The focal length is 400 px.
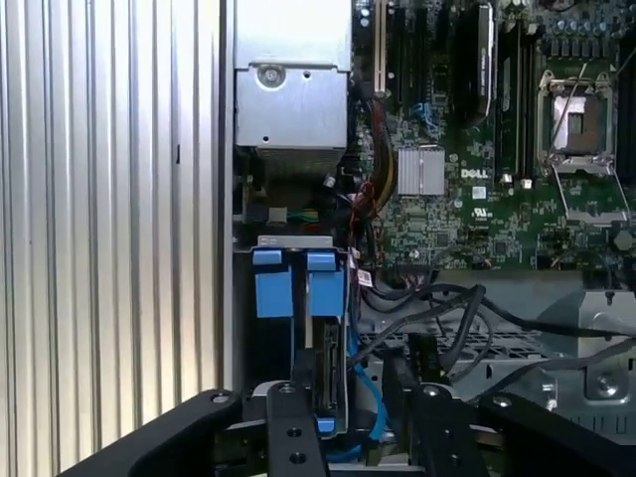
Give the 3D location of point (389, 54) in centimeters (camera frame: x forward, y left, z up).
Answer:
(36.5, -6.7, 17.7)

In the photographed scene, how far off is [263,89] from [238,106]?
0.057 ft

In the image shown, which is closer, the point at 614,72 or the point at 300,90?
the point at 300,90

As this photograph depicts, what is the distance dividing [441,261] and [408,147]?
11.3 centimetres

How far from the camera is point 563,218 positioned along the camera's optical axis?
38.6 cm

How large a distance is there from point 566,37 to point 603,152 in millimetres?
117

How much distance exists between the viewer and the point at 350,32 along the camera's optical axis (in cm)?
22.1

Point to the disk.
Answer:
[328,363]

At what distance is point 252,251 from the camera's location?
231 millimetres

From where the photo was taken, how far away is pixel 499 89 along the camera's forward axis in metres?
0.365

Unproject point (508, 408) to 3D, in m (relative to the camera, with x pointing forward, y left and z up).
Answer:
(0.103, -0.051, -0.044)

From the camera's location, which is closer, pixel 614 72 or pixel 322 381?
pixel 322 381

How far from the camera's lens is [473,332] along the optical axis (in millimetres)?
386

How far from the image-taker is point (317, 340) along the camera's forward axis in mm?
239

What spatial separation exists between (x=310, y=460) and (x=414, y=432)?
0.030 meters

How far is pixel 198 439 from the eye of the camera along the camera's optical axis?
95 mm

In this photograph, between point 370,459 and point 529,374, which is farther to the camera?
point 529,374

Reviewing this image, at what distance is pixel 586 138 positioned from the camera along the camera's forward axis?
14.96 inches
